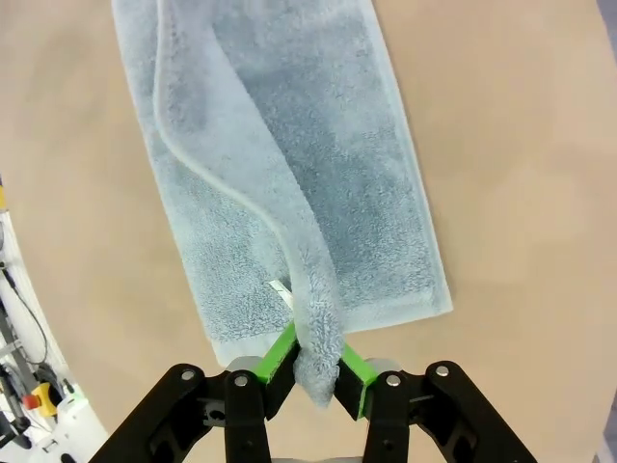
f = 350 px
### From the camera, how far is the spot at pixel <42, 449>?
Approximately 39.8 cm.

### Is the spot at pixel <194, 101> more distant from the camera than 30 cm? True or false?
False.

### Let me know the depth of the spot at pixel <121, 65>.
Around 22.1 cm.

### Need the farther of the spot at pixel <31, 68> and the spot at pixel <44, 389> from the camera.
The spot at pixel <44, 389> is further.

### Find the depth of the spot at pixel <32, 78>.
The camera is 25.3 cm from the spot at pixel <32, 78>.

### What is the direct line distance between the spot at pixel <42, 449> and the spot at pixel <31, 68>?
About 60.0 cm.

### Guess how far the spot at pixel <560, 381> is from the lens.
Maybe 19.5 cm.

